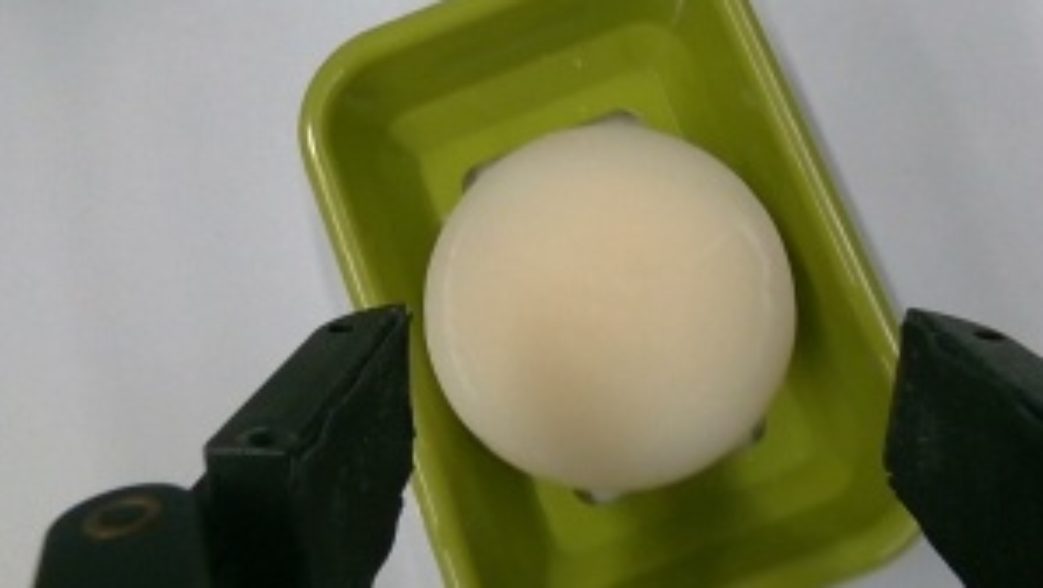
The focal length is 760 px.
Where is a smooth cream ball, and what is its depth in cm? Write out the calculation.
Location: (610, 330)
Edge pixels: (564, 129), (654, 489)
Apparent size = sqrt((654 - 564)^2 + (489 - 129)^2) = 371 px
Physical size ≈ 6.5 cm
Depth = focal length * physical size / apparent size = 760 * 6.5 / 371 = 13.3 cm
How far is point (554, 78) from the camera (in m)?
0.172
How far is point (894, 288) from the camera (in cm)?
17.4
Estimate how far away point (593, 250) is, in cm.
12.9
